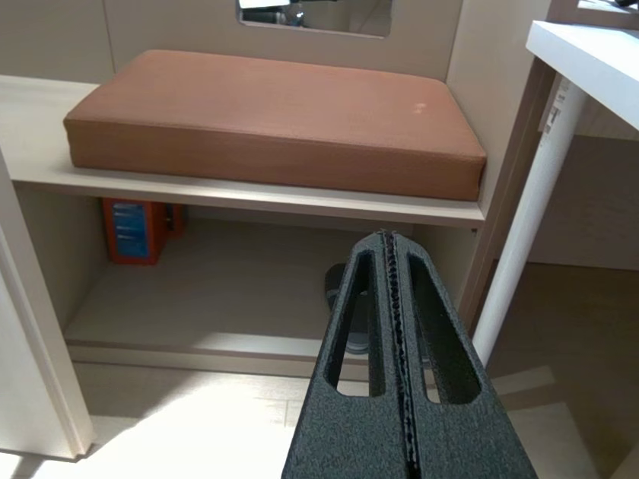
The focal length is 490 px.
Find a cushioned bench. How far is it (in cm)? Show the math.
Pixel: (276, 113)
Endpoints: (77, 104), (477, 139)
Span in pixels = √((477 − 77)² + (139 − 104)²) = 402 px
Actual span ≈ 66.2 cm
Depth = focal length × actual span / span in pixels = 490 × 66.2 / 402 = 80.7 cm
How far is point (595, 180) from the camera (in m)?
1.36
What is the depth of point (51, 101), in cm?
99.7
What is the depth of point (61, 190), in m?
0.75
